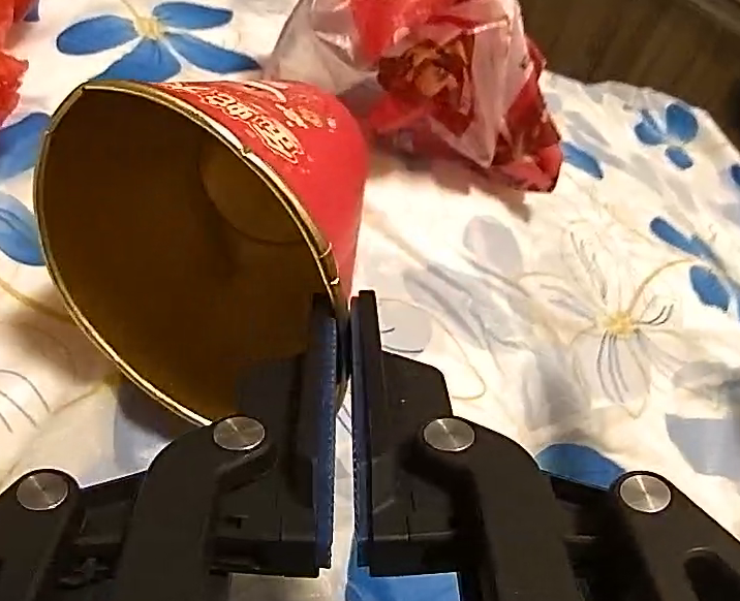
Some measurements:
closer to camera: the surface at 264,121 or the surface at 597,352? The surface at 264,121
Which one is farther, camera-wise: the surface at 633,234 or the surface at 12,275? The surface at 633,234
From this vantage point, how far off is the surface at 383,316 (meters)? Roughly 0.201 metres
